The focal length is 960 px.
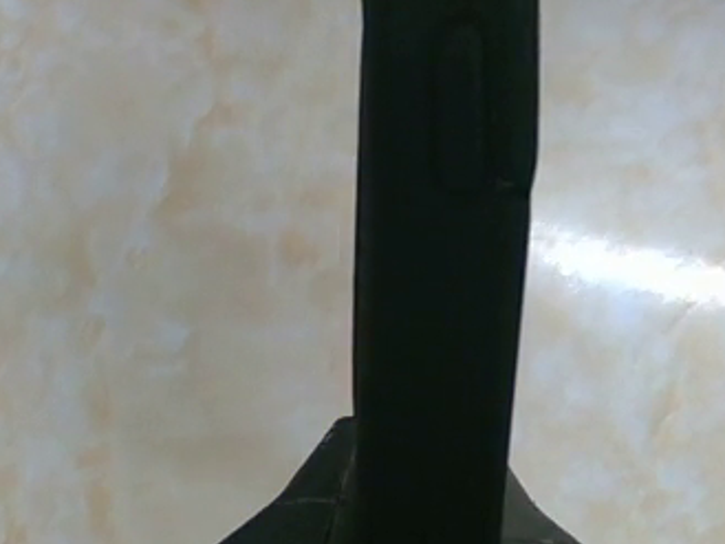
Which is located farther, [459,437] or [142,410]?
[142,410]

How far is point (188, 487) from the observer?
33.0 centimetres

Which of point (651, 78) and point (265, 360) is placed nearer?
point (265, 360)

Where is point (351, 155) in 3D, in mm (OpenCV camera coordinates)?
(-4, -43, 361)

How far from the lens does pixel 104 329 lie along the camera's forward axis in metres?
0.344

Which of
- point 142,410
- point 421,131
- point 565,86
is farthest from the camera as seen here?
point 565,86

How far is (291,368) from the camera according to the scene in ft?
1.120

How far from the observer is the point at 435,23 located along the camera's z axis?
64 millimetres

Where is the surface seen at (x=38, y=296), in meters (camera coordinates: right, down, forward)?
(-0.116, 0.009, 0.347)

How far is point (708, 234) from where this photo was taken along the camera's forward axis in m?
0.356

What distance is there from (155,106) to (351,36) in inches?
3.13

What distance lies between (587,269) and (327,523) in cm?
26.7

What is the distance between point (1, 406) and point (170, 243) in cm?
8.2

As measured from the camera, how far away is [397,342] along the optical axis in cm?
7.1

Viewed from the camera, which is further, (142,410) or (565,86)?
(565,86)

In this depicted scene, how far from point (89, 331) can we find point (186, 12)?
12.8 cm

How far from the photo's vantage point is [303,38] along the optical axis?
0.373m

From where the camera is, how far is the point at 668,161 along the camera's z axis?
0.363 metres

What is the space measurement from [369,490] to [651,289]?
29.6cm

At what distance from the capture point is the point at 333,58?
371mm

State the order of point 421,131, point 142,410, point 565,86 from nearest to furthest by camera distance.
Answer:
1. point 421,131
2. point 142,410
3. point 565,86

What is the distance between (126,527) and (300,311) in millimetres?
96

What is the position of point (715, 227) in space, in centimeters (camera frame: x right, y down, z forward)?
(13.4, -1.7, 35.7)
